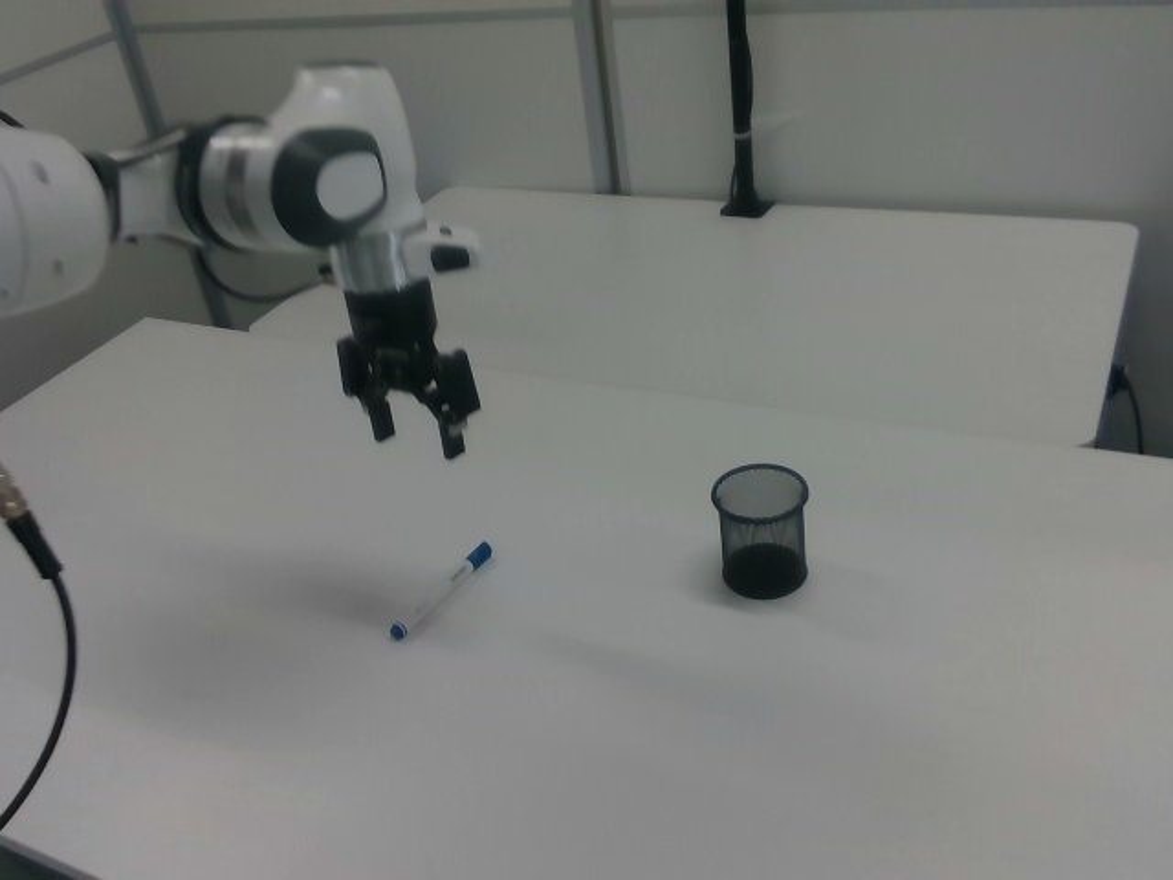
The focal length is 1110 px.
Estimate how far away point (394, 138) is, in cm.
89.1
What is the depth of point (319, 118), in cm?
83.3
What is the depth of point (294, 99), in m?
0.844
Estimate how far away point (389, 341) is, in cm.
95.3
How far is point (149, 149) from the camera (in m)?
0.842
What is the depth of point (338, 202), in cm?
82.9
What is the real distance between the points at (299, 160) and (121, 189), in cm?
13.1
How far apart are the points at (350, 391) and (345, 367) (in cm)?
2.4
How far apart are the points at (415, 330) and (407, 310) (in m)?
0.020
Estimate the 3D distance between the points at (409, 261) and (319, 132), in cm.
13.7
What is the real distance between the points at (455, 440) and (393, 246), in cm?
18.3
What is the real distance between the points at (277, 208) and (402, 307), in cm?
16.4
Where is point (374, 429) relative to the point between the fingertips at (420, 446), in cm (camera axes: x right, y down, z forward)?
-4.5, -1.6, 1.3
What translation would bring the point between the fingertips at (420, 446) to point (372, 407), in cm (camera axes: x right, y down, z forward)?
-4.6, -3.6, 0.5
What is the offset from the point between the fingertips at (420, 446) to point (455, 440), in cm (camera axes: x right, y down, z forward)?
3.8, -0.5, -4.6
